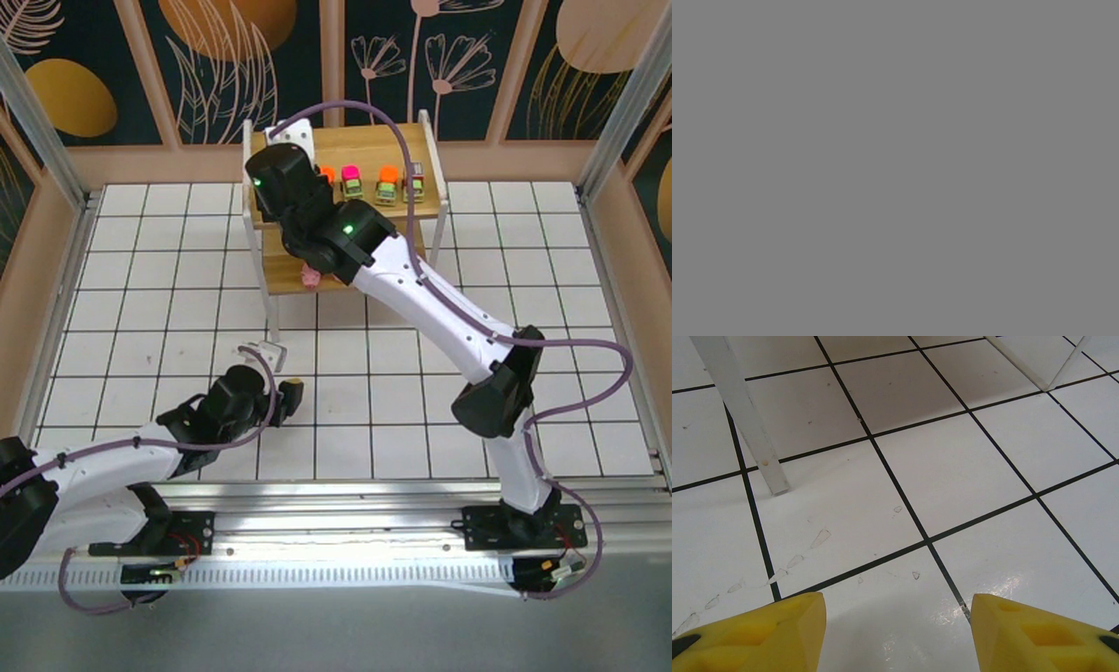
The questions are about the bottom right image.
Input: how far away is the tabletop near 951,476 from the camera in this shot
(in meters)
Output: 0.219 meters
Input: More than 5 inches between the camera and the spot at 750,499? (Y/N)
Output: Y
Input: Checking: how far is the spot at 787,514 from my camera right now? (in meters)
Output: 0.187 meters
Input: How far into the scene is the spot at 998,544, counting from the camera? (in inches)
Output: 7.6 inches
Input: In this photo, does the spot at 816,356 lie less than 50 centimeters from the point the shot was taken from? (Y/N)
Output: Y
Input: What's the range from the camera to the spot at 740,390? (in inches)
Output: 4.8 inches
